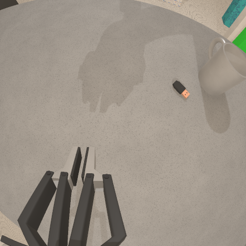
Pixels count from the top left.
the surface at (x=26, y=74) distance from the plug at pixel (x=180, y=89):
31 cm
the surface at (x=13, y=209) distance from the surface at (x=214, y=148):
43 cm
the surface at (x=138, y=1) distance from the surface at (x=75, y=67):
28 cm
the surface at (x=115, y=81) distance from the surface at (x=72, y=51):
12 cm
estimated depth of the surface at (x=138, y=1):
27 cm
measured depth of the plug at pixel (x=180, y=89):
21 cm
the surface at (x=26, y=74) z distance from camera:
22 cm
depth reading for the surface at (x=13, y=209):
17 cm
